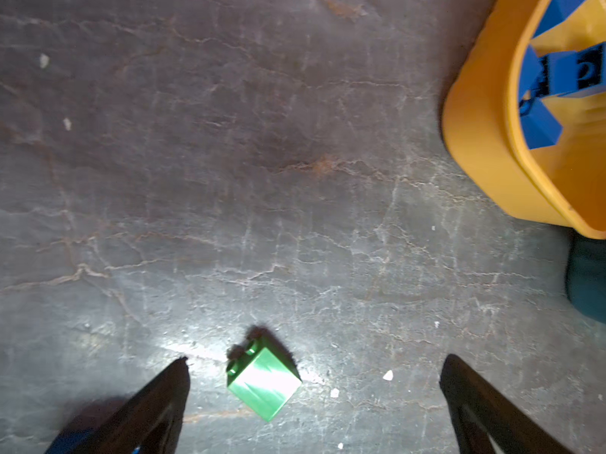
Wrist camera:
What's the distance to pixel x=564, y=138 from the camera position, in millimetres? 238
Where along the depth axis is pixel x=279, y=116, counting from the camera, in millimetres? 168
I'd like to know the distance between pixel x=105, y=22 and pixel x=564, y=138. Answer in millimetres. 375
